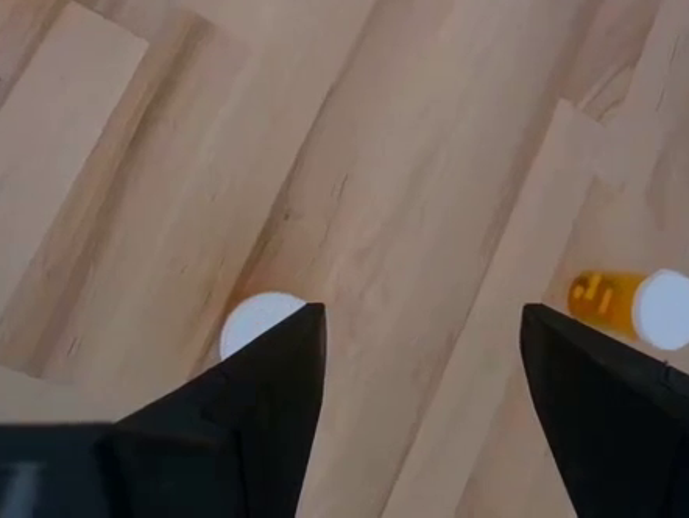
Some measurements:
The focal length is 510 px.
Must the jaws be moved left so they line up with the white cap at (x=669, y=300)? nope
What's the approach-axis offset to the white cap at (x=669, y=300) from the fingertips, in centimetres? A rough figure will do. 16 cm
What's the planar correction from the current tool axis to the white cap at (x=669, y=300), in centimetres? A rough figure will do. 15 cm to the right; 7 cm down
